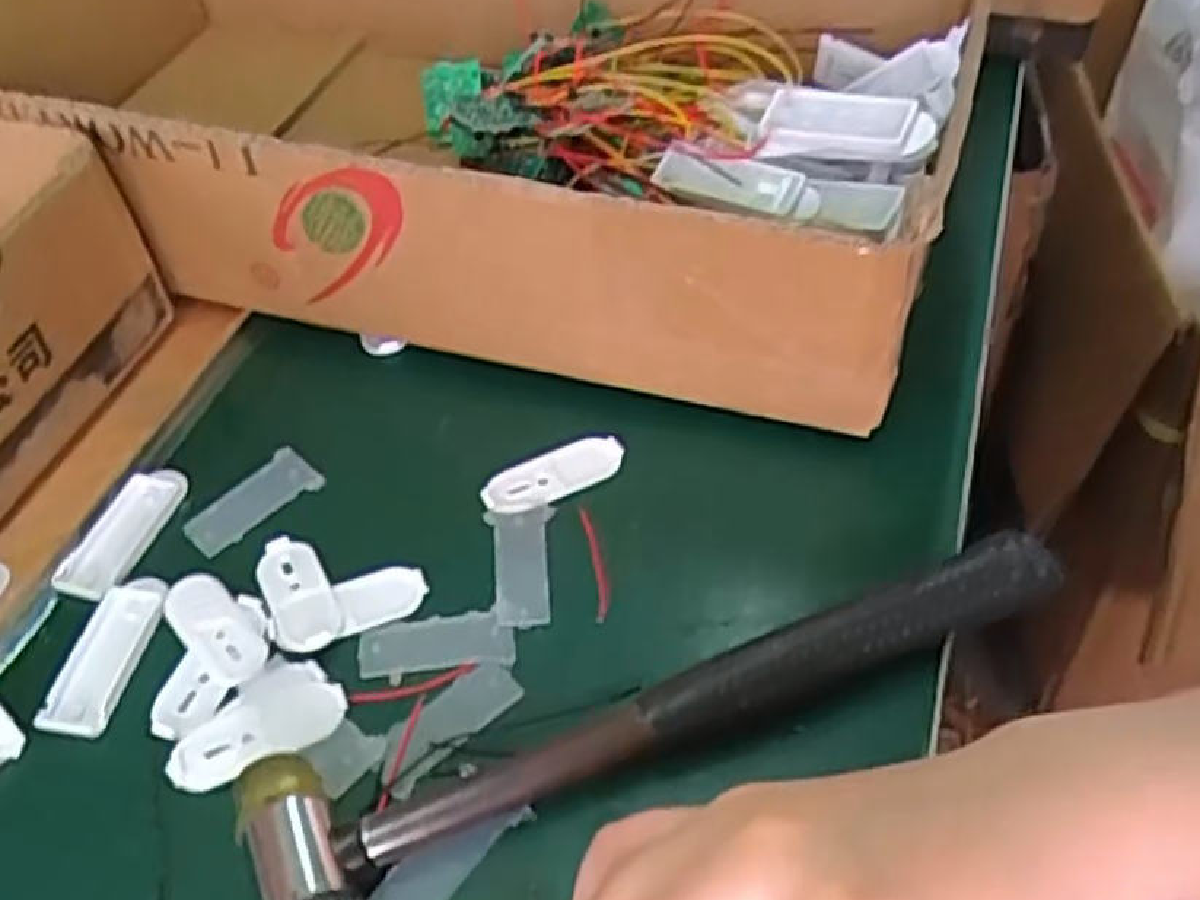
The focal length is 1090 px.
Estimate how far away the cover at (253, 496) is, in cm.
38.3
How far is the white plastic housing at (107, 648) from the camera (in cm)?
34.4
